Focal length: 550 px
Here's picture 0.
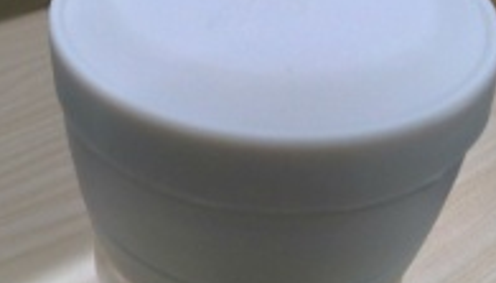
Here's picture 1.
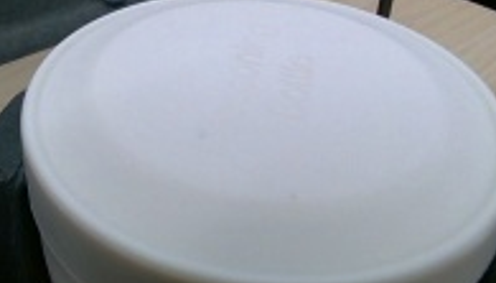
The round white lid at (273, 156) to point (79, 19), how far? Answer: approximately 181.8 centimetres
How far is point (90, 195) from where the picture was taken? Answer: approximately 6.0 centimetres
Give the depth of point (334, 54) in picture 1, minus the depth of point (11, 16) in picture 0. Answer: -24.6 centimetres
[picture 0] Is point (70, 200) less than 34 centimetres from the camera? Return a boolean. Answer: true
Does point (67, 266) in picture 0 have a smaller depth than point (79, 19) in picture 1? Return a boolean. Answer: true
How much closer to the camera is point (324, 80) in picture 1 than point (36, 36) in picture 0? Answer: 23.3 centimetres
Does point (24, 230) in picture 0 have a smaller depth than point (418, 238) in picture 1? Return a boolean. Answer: false
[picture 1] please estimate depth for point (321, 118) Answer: approximately 7.2 centimetres
